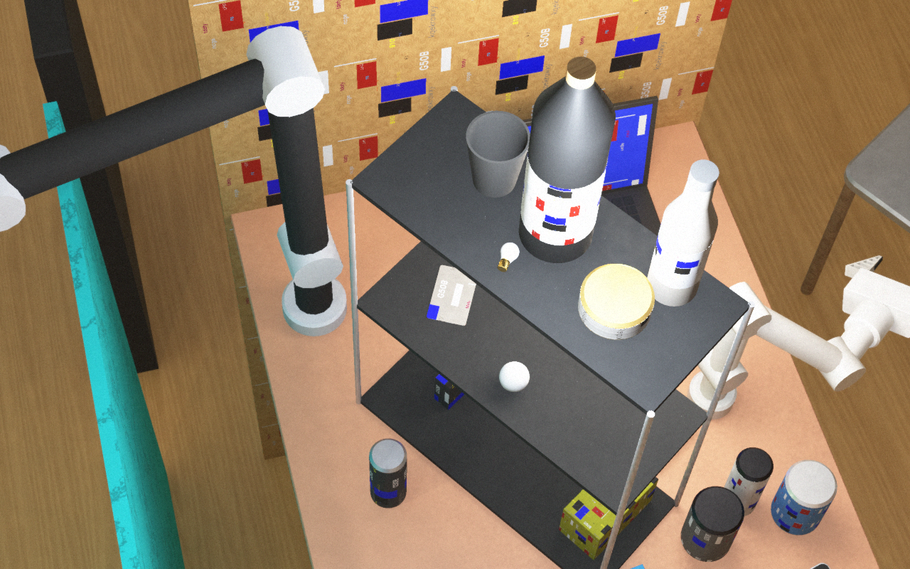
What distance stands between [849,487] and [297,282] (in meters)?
1.577

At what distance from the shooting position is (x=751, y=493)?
7.594 feet

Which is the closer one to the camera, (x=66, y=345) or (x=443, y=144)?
(x=443, y=144)

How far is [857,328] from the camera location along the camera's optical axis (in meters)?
2.382

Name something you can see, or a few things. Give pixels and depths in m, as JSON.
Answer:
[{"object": "bulb", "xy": [507, 255], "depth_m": 1.890}]

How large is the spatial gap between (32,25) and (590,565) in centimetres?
122.9

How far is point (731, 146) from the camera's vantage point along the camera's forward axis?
3.895 meters

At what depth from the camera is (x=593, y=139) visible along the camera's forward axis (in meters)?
1.707

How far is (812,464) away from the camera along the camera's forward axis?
2.316 metres

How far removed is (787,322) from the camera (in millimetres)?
2278

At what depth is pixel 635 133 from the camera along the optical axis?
8.407 feet

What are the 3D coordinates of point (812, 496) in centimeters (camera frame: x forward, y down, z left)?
(229.1, 29.7, -50.2)

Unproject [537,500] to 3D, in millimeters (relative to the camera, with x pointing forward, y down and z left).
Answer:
(2384, 315, -120)

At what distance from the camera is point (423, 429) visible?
243.6cm

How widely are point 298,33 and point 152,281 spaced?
5.667ft

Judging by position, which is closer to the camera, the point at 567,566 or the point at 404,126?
the point at 567,566

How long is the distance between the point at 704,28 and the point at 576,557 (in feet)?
2.760
